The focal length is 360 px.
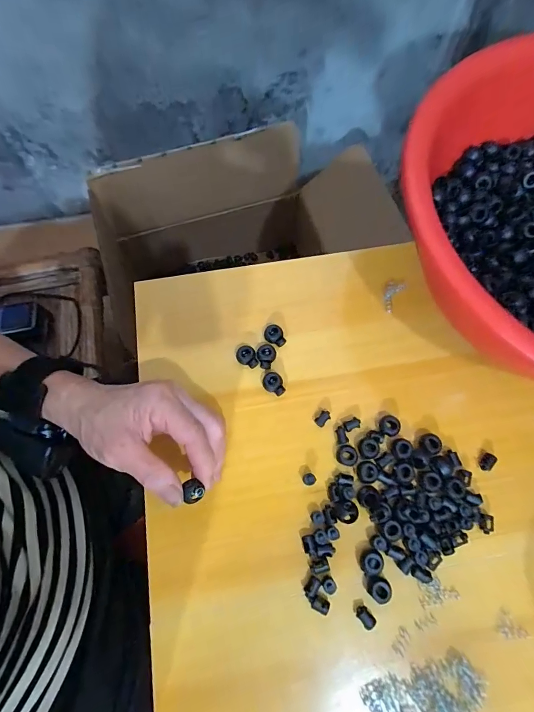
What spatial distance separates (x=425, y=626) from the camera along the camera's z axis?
270mm

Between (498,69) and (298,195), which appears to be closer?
(498,69)

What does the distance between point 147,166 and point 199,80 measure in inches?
10.11

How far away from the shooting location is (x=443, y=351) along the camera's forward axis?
1.111 feet

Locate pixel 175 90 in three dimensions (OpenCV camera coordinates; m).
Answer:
(-0.195, -0.563, 0.766)

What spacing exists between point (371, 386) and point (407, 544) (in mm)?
130

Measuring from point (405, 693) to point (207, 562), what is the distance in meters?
0.166

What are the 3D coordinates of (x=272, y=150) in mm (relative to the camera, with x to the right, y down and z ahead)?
(10, -390, 686)

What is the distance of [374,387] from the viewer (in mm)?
333

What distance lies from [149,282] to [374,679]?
1.240 feet

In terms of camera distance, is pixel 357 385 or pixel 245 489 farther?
pixel 357 385

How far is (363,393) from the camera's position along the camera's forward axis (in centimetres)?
33.1

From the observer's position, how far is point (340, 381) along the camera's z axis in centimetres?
33.4

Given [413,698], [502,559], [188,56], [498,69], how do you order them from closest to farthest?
[413,698], [502,559], [498,69], [188,56]

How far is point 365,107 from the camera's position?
0.814m

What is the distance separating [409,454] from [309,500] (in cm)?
9.2

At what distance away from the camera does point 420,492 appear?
0.964ft

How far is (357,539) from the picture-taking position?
29.0 centimetres

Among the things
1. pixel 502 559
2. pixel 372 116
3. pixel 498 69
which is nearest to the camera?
pixel 502 559

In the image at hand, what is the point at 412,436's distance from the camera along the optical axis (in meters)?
0.318

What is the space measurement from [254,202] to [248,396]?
0.583 meters

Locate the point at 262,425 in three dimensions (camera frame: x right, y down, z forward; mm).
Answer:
(-4, 62, 322)

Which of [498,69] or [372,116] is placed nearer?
[498,69]
